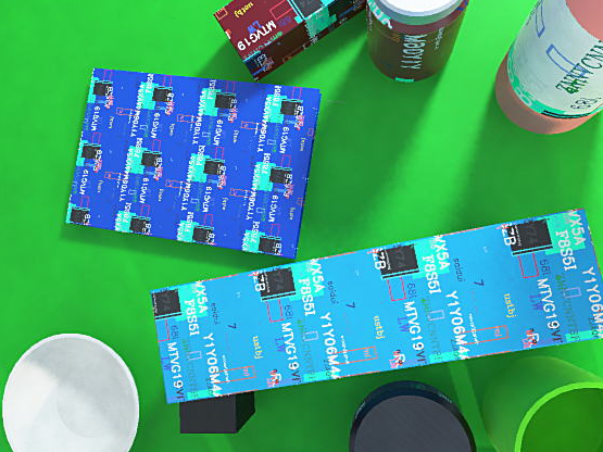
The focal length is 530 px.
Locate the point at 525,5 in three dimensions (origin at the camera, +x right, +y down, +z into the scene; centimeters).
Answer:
(17.0, -16.7, 41.5)

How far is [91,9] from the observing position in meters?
0.467

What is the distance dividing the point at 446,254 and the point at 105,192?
29.2 cm

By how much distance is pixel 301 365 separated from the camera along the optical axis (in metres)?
0.272

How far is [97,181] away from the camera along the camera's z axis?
0.439 meters

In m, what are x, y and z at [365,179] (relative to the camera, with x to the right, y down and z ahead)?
(0.050, -0.036, 0.420)

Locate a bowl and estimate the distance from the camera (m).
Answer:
(71,410), 0.433 m

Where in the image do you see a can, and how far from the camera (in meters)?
(412, 443), 0.365 meters

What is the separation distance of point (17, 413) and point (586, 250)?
41.7 cm

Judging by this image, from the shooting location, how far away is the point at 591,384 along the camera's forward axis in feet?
0.980

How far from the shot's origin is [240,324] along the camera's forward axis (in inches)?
10.94

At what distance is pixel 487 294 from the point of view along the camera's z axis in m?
0.263

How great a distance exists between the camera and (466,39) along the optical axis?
0.419 m

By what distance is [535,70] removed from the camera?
327 millimetres

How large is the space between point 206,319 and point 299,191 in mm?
161

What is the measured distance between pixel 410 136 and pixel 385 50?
7.3cm
